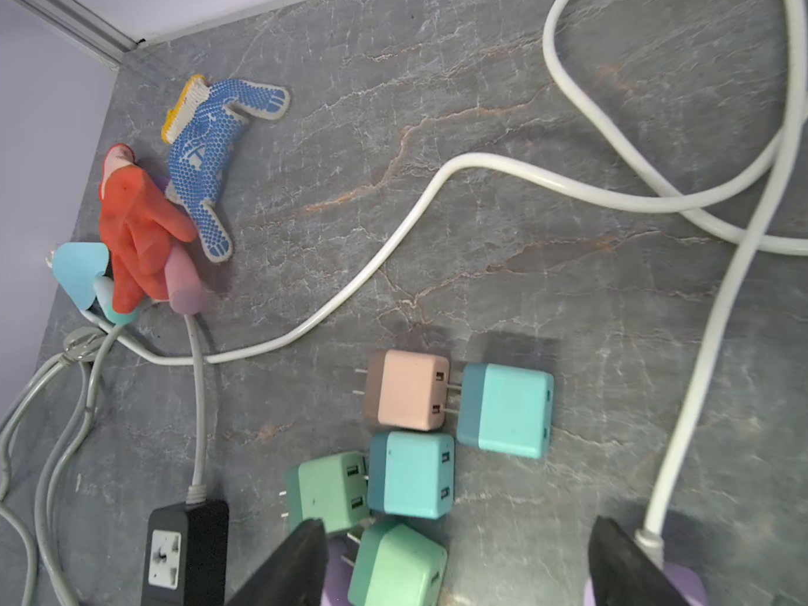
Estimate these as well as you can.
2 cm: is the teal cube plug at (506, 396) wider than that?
Yes
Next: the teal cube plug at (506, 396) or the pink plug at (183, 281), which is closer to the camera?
teal cube plug
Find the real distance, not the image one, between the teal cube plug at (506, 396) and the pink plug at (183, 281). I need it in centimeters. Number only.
29.2
